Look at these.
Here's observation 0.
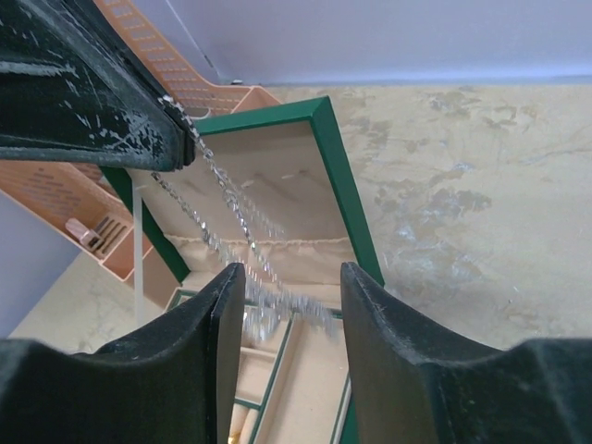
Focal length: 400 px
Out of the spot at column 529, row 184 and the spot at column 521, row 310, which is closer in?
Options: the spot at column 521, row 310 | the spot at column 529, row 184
the spot at column 521, row 310

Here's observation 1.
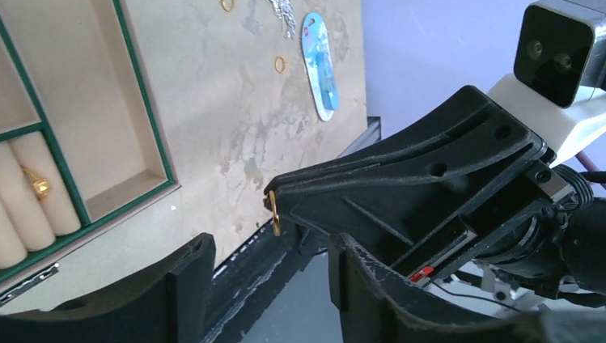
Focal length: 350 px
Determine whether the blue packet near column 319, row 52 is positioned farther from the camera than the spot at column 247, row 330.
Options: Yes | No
Yes

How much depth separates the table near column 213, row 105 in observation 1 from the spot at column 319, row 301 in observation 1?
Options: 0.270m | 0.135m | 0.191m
0.270m

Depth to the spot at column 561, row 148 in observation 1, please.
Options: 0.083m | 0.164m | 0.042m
0.164m

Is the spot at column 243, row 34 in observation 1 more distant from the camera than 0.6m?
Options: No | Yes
No

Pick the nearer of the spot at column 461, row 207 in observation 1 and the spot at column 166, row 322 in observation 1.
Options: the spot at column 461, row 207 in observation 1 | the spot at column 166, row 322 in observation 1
the spot at column 166, row 322 in observation 1

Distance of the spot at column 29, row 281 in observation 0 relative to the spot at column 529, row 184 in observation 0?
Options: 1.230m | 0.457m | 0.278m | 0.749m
0.749m

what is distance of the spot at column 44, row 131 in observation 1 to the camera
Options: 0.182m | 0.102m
0.182m

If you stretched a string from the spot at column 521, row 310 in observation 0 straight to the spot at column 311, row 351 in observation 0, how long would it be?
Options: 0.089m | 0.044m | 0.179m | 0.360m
0.179m

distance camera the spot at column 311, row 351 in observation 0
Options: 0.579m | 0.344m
0.344m

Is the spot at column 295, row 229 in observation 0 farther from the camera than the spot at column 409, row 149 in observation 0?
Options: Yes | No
No

